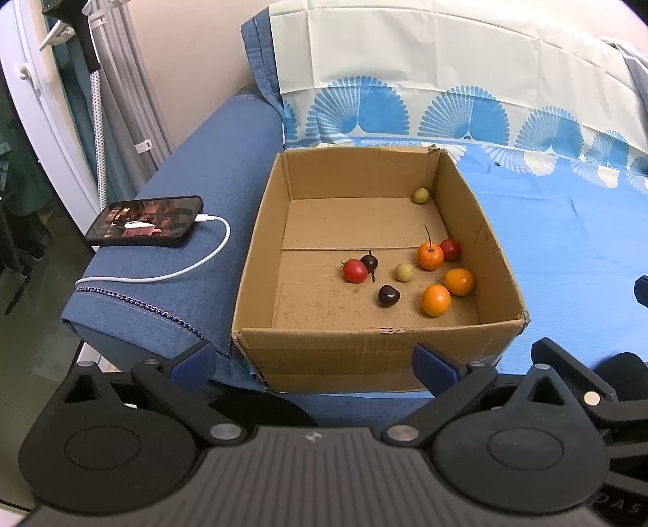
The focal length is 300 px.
- viewer distance to the small red fruit seen at [450, 249]: 400 millimetres.
- viewer distance to the blue denim armrest seen at [226, 169]: 431 millimetres.
- viewer distance to the blue sheet-covered sofa seat seen at [567, 243]: 435 millimetres.
- viewer distance to the surface at [444, 439]: 55 millimetres.
